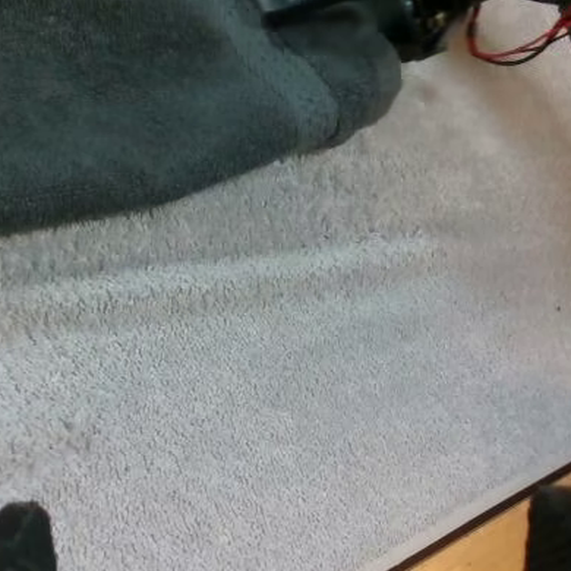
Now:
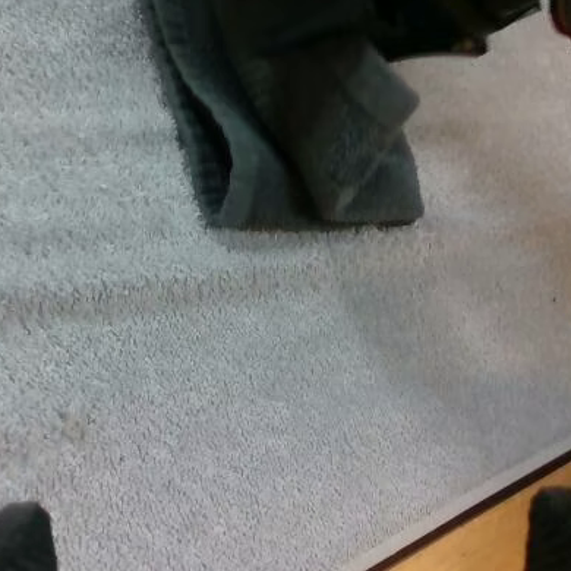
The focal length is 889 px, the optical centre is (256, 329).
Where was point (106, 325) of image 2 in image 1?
[111, 336]
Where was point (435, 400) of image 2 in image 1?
[440, 409]
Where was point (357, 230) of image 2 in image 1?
[360, 239]
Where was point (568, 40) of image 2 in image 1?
[570, 47]
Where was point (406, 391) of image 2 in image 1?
[410, 400]
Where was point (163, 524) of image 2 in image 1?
[168, 534]
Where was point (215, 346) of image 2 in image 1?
[220, 356]
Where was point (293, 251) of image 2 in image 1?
[297, 260]
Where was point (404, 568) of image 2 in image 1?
out of view
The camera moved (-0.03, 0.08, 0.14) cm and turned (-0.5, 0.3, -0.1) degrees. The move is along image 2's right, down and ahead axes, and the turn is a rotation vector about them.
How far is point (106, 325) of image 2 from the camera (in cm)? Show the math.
Same point in image 1: (111, 336)
Lens distortion: small
Corrected for the turn = (111, 336) rotated by (0.5, -0.3, 0.1) degrees = (106, 328)
Parallax in y = 328 - 325 = 3 px, too small to triangulate
Estimated depth ~ 34.0 cm
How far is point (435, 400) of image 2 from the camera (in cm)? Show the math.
Same point in image 1: (440, 409)
Lens distortion: small
Corrected for the turn = (440, 409) rotated by (0.5, -0.3, 0.1) degrees = (435, 401)
Parallax in y = 401 - 400 = 1 px, too small to triangulate
Estimated depth ~ 44.4 cm
